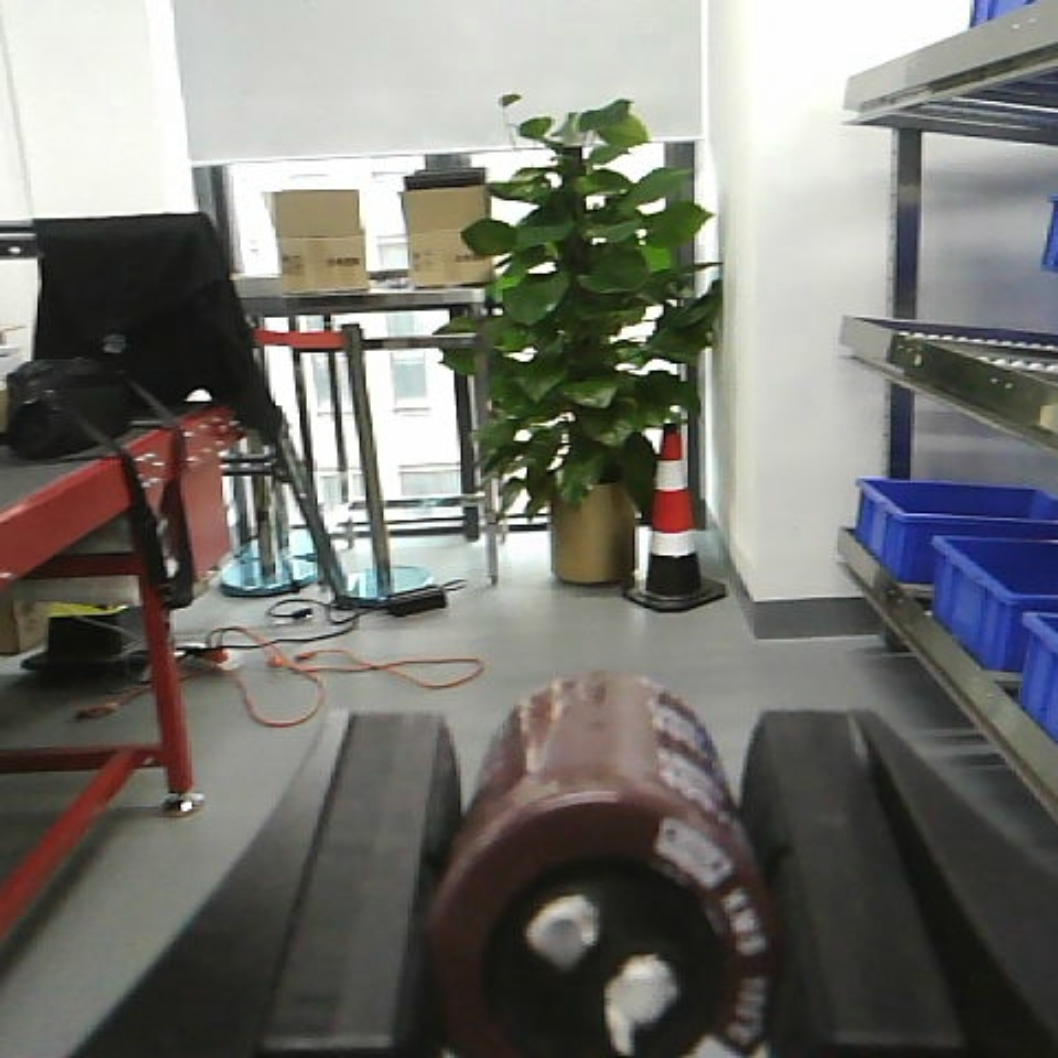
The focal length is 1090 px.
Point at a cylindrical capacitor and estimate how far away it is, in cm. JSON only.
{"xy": [596, 895], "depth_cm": 8.7}
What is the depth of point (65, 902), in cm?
184.3
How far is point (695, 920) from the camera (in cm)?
8.7
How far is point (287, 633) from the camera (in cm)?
293.0
